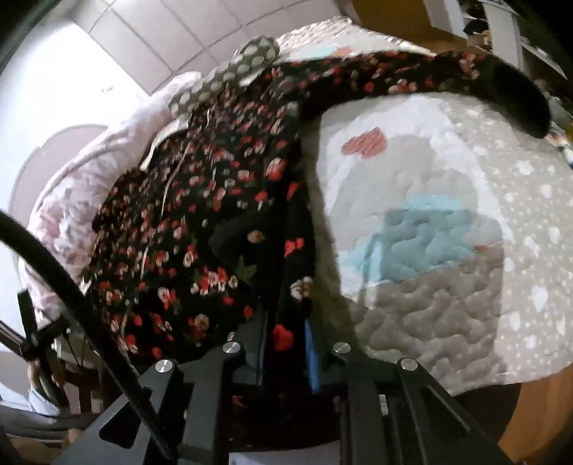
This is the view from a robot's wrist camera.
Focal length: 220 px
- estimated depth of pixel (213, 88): 55.1 centimeters
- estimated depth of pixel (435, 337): 9.2 centimeters
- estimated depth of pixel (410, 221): 13.4 centimeters
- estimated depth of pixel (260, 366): 6.2 centimeters
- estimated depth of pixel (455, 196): 12.2 centimeters
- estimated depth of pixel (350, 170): 18.0 centimeters
